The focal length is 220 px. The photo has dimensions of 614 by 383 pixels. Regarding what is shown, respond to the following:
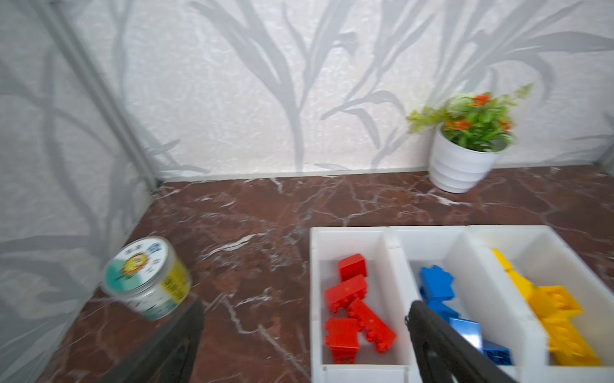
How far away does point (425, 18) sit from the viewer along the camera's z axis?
0.40m

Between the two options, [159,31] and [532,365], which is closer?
[532,365]

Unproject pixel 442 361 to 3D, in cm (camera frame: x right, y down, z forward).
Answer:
(4.5, 5.3, 7.3)

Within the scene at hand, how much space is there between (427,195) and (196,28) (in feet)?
1.86

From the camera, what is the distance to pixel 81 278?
409mm

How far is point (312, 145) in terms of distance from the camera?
21.86 inches

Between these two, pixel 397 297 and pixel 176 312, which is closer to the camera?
pixel 397 297

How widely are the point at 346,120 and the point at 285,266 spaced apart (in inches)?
13.24

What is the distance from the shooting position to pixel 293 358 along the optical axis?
29.5cm

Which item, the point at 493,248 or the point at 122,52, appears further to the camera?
the point at 122,52

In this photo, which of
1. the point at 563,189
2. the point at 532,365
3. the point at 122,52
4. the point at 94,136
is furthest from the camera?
the point at 563,189

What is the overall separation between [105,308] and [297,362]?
31.7cm

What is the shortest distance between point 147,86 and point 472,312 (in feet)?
2.27

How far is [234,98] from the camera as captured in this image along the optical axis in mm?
475

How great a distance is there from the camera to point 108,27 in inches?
15.24

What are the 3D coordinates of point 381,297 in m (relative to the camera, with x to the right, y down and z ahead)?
(0.116, 0.154, 0.342)

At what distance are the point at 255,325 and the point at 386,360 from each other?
184mm

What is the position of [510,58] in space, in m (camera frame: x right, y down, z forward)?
(0.417, -0.256, 0.449)

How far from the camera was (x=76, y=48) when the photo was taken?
39.1cm

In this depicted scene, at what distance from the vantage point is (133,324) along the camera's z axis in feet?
1.08

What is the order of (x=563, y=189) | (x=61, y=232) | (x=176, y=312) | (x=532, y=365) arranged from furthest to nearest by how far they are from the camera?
1. (x=563, y=189)
2. (x=61, y=232)
3. (x=176, y=312)
4. (x=532, y=365)

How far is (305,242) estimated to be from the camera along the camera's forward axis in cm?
42.1

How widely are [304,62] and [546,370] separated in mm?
533
